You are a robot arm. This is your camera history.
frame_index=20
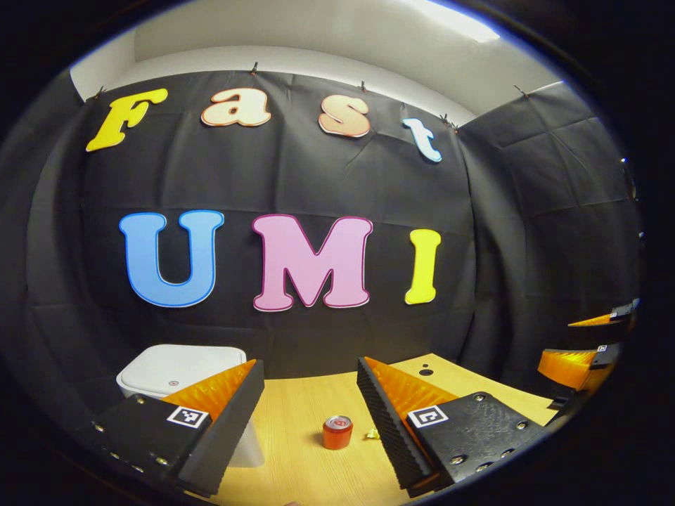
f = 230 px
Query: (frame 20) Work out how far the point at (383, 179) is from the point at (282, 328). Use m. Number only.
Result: 0.652
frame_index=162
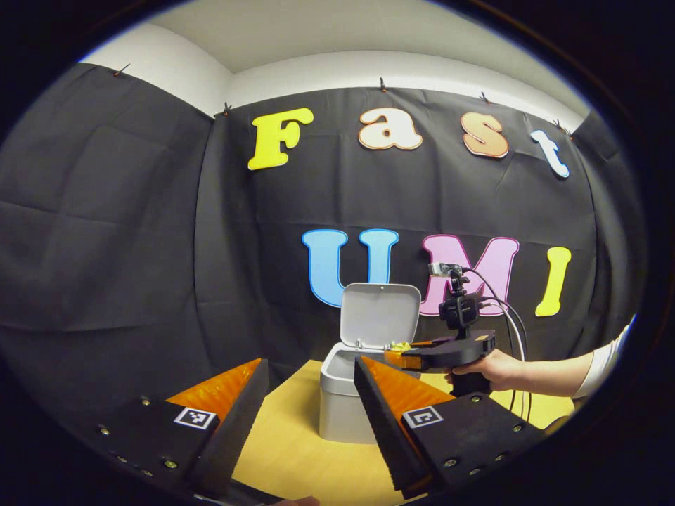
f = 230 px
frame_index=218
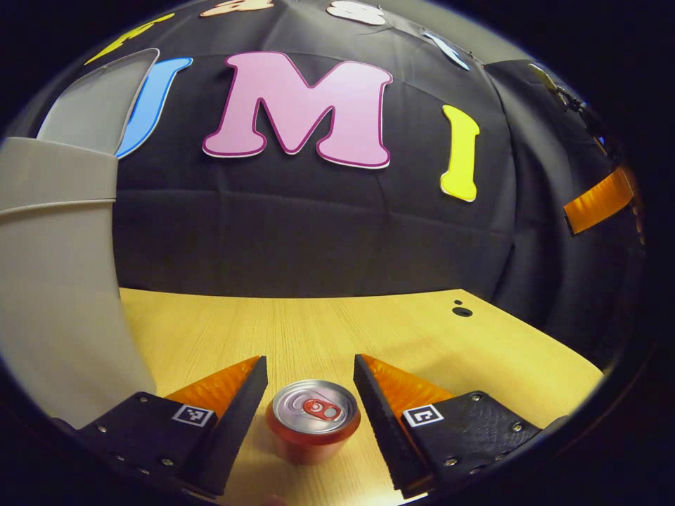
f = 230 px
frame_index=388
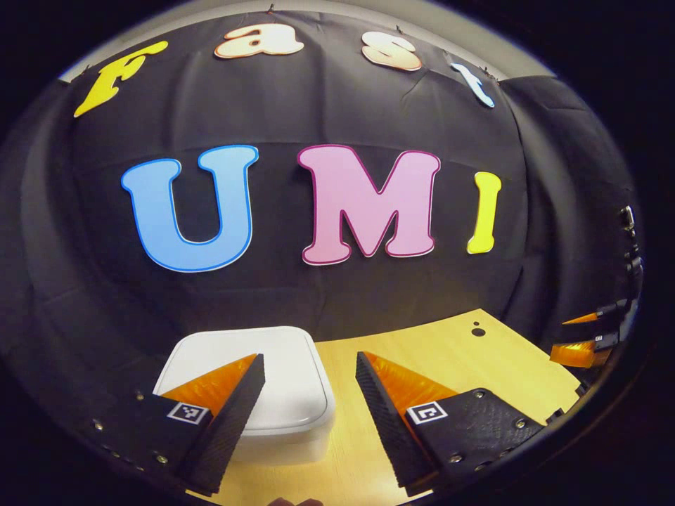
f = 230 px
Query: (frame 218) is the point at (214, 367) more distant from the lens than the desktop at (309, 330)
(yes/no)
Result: no
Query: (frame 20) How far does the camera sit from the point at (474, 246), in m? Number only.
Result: 0.908
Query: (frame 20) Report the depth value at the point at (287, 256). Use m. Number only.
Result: 0.619
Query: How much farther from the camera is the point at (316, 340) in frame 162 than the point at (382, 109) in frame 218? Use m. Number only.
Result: 0.472
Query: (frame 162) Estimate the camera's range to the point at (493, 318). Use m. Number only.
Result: 0.651
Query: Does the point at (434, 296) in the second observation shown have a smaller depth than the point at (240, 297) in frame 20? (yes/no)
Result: no
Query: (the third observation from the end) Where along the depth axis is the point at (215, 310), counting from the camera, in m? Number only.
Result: 0.793
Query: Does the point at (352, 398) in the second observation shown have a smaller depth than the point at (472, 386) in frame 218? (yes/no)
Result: no
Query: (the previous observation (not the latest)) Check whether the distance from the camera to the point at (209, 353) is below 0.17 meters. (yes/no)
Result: no
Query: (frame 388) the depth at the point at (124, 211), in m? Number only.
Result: 0.346
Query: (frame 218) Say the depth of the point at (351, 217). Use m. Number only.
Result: 0.454
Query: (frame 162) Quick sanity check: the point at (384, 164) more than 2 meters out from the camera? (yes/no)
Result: no
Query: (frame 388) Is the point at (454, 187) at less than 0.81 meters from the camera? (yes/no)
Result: yes
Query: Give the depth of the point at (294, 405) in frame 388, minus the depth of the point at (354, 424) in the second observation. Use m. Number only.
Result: -0.203
